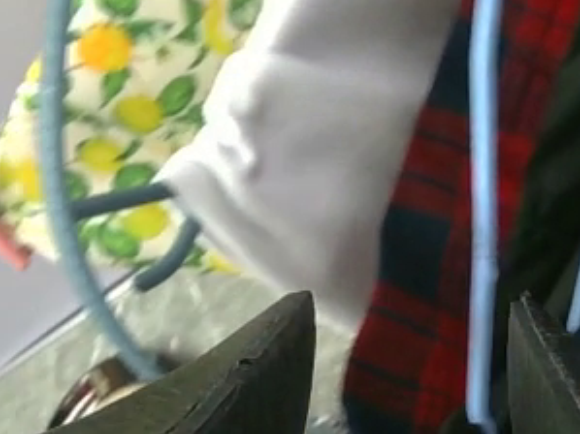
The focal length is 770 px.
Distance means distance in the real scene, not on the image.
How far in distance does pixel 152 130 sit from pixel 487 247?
18.6 centimetres

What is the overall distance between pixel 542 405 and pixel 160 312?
760mm

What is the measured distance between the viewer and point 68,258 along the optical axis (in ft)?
0.783

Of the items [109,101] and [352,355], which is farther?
[109,101]

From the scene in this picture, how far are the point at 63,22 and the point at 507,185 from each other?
0.161m

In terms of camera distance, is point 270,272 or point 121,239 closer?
point 270,272

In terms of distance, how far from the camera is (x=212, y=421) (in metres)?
0.089

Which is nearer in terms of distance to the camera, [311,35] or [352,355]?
[352,355]

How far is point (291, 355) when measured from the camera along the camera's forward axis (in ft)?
0.423

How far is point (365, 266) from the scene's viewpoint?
1.027 feet

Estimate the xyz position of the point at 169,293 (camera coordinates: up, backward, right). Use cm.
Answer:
(-8.1, -84.0, -12.3)

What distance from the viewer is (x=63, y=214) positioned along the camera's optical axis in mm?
236

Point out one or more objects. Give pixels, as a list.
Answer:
- blue hanger wire (487, 148)

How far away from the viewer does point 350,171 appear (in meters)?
0.299

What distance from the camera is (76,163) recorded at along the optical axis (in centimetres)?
37.1

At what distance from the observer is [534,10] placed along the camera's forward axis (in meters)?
0.292

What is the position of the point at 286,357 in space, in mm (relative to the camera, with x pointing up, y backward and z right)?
(-23, -125, 0)

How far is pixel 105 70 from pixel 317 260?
0.473ft
